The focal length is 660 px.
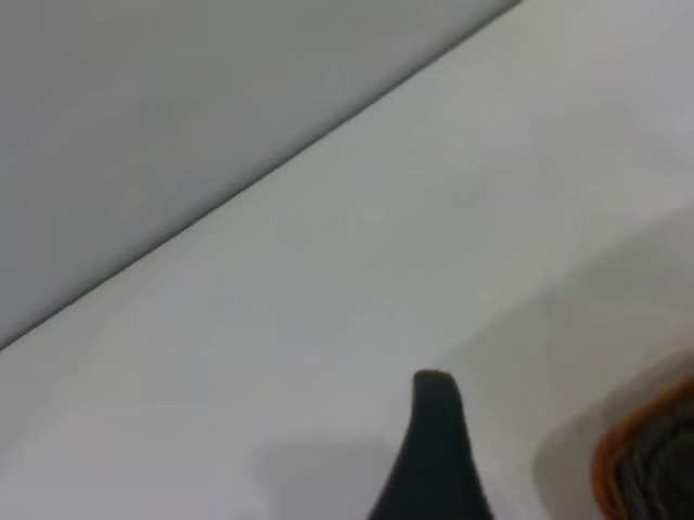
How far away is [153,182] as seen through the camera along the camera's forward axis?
530mm

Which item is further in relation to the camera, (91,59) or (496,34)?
(496,34)

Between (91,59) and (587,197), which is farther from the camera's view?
(587,197)

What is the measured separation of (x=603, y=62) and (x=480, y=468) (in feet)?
1.24

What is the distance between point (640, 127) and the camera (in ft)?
1.91

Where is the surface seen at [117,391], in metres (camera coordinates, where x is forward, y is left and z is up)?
(0.528, 0.187, -0.098)

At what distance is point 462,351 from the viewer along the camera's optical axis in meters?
0.52

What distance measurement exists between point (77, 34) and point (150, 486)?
32.1cm

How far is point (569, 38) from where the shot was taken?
61.8 centimetres

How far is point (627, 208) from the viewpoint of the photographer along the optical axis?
55.6cm

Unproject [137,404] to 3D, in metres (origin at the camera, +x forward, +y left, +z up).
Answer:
(0.524, 0.170, -0.107)

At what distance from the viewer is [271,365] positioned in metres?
0.53

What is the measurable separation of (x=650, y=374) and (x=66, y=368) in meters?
0.46

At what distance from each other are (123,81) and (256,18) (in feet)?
0.34

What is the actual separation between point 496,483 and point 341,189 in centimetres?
26.9

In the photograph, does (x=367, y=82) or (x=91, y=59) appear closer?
(x=91, y=59)

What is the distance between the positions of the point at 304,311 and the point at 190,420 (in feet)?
0.40

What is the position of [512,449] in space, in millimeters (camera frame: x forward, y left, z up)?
(498, -118, -135)

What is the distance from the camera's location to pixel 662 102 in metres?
0.59

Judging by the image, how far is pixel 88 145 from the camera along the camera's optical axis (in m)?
0.47

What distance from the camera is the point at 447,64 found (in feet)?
2.02
